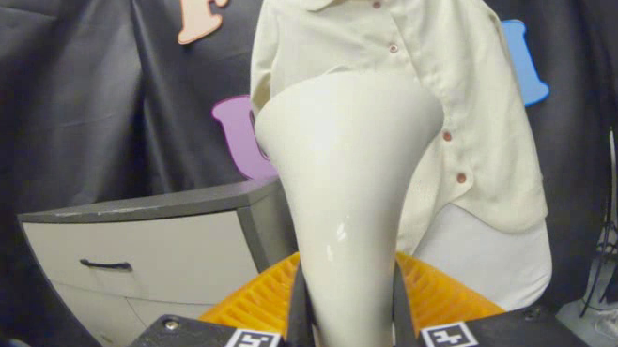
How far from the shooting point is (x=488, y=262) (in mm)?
426

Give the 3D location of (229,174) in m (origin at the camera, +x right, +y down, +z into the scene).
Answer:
(-0.216, 0.009, 0.821)

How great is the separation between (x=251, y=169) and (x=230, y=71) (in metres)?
0.321

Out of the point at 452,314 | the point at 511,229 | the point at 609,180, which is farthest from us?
the point at 609,180

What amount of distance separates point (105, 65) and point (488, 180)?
1.075m

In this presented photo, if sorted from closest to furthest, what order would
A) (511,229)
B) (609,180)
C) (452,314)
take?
(452,314)
(511,229)
(609,180)

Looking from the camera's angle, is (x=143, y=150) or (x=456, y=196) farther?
(x=143, y=150)

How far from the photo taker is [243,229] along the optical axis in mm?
298

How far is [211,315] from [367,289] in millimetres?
60

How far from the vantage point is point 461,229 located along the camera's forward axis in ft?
1.436

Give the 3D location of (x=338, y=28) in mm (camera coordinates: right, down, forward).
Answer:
(45, -279, 463)

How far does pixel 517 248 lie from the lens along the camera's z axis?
16.74 inches

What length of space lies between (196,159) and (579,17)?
1342 mm

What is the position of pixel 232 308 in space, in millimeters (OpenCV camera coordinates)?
(-29, 57, 100)

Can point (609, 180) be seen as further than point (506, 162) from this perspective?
Yes

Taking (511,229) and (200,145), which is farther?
(200,145)

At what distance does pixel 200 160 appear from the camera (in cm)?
82.6

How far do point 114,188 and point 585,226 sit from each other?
4.716 feet

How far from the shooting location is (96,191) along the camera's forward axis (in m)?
0.743

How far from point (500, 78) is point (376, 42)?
233mm

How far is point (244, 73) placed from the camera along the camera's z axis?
31.67 inches

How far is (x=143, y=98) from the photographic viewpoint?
0.814 m

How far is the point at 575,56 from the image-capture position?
0.618 metres
